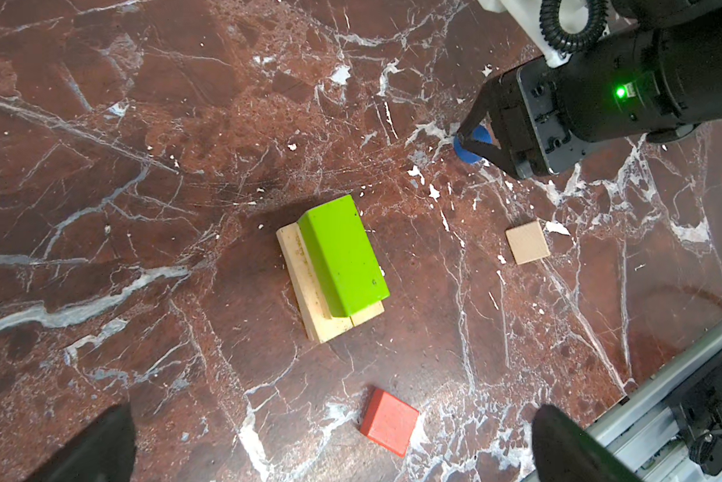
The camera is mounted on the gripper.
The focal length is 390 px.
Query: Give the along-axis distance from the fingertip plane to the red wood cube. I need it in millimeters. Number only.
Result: 119
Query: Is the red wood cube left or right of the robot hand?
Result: right
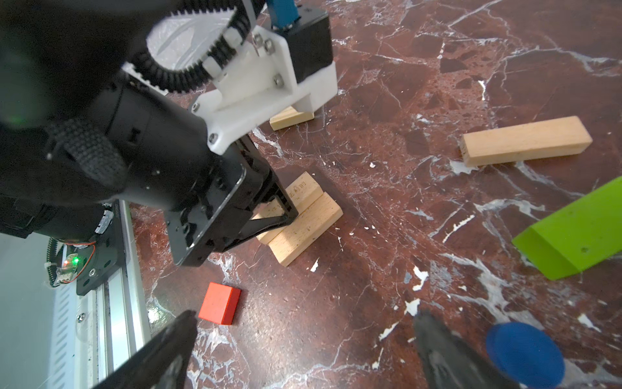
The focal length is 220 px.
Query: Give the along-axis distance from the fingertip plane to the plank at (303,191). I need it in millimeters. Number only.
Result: 130
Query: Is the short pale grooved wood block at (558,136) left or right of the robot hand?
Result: right
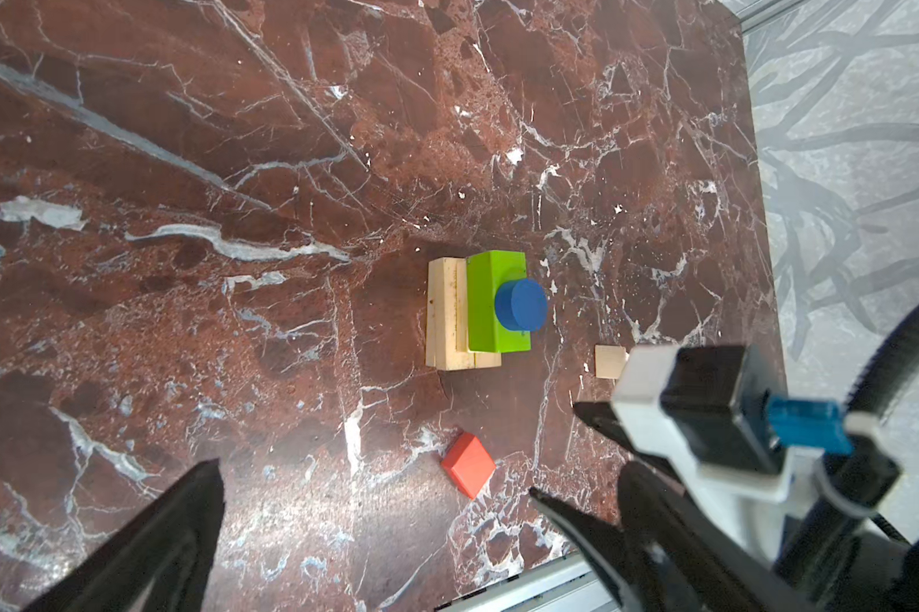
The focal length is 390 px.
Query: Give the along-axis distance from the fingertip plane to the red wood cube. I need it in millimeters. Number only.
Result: 133
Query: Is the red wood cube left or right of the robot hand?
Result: right
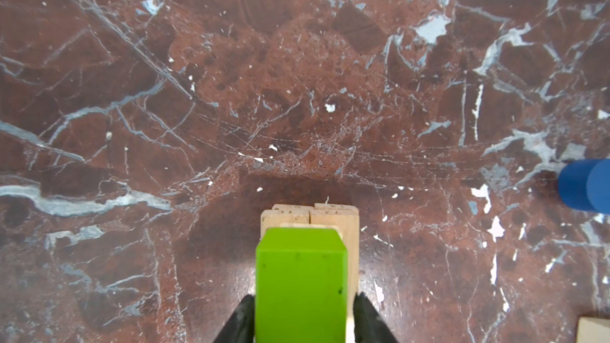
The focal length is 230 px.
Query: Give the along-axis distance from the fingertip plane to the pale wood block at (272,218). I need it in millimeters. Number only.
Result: 35
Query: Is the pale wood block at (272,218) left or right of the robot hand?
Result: left
